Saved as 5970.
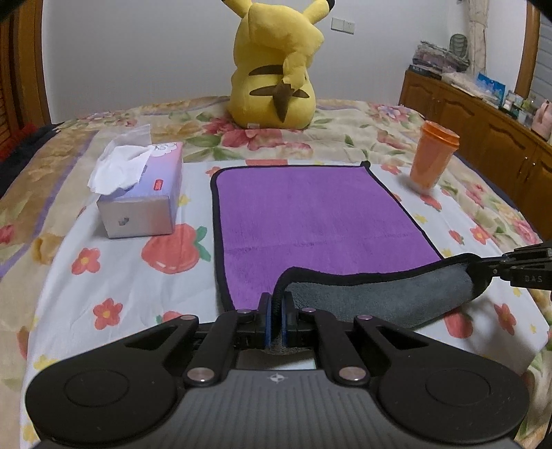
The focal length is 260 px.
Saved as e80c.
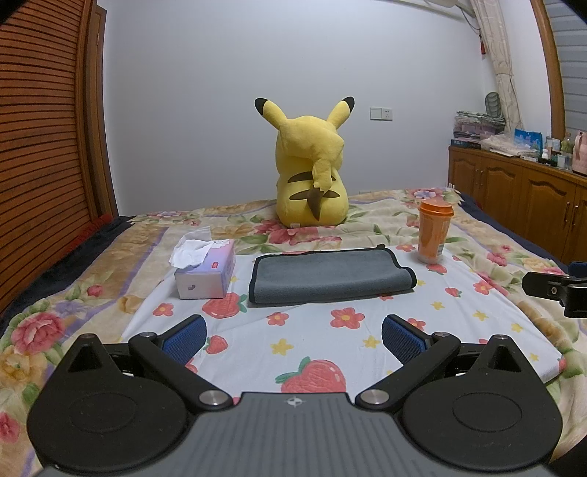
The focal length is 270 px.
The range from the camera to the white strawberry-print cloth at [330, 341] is 37 centimeters.
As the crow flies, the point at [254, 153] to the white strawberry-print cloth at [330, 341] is 159 centimeters.
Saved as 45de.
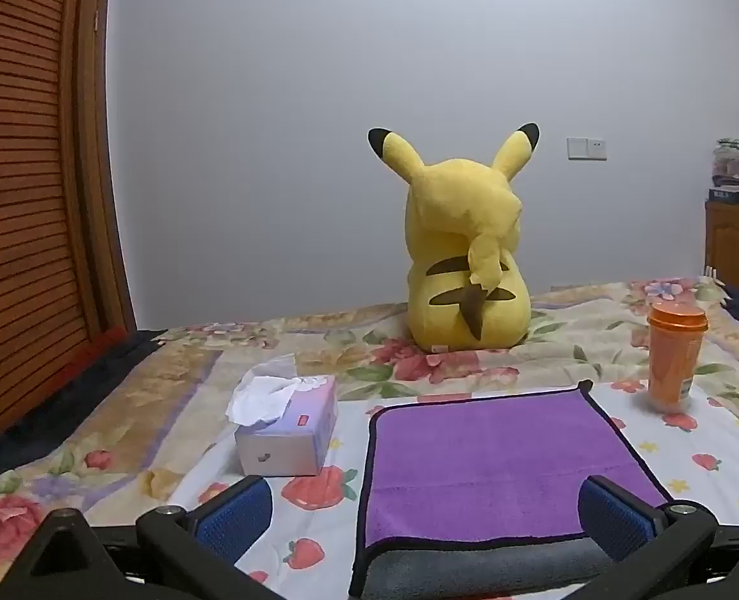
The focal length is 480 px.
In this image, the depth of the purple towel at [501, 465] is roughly 46 centimeters.
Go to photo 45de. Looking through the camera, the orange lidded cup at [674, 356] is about 50 centimeters away.
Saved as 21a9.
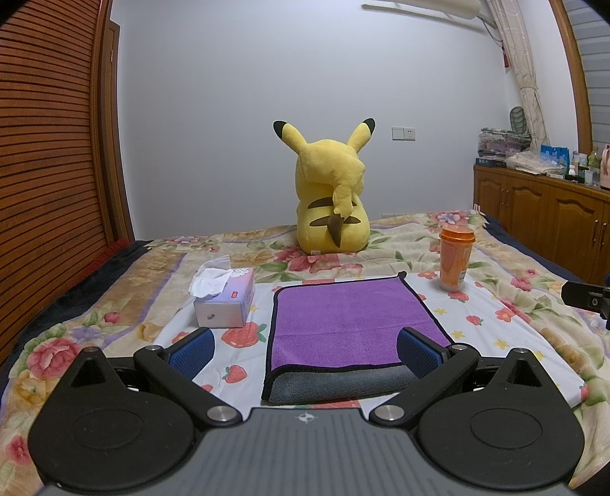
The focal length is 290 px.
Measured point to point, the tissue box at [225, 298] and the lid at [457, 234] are 48 centimeters apart.
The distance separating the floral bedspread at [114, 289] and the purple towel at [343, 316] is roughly 59 centimeters.
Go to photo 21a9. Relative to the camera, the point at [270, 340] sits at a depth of 46 centimeters.
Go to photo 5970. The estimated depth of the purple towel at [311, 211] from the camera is 35 centimeters.
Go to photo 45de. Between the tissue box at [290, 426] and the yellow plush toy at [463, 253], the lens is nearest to the tissue box.
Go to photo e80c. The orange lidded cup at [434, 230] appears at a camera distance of 54 centimeters.
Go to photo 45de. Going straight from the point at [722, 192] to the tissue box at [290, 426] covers 200 centimeters.
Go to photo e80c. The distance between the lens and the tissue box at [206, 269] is 46 centimeters.
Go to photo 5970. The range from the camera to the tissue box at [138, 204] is 25 centimeters.
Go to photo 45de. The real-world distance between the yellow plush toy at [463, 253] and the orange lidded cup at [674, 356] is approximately 43 centimeters.
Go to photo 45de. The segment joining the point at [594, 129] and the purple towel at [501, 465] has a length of 171 centimeters.
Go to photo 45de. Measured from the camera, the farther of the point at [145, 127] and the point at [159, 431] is the point at [145, 127].
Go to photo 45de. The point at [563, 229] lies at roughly 182 centimeters from the camera.
